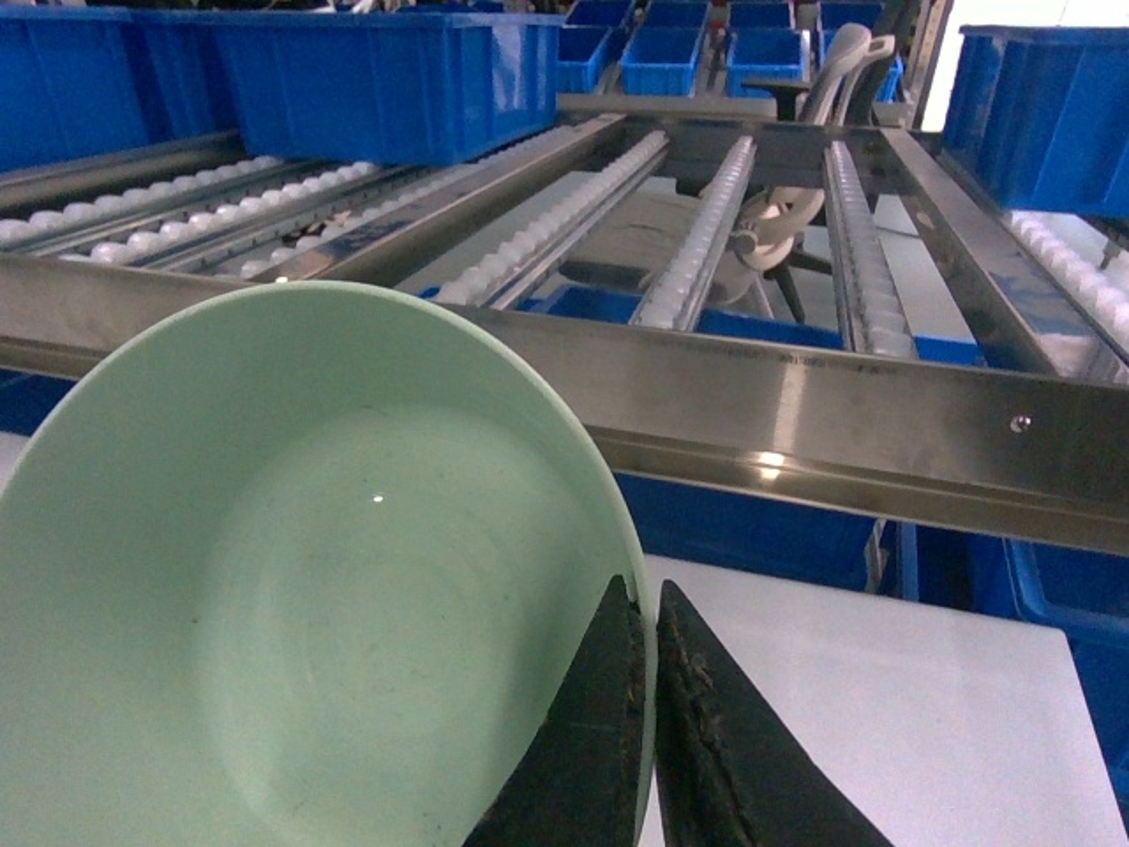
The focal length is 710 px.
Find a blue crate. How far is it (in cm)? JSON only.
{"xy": [445, 89], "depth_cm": 84.3}
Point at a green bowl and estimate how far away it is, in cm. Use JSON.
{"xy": [314, 539], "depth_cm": 14.9}
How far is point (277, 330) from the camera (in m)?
0.120
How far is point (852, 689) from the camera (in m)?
0.427
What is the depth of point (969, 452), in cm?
38.6
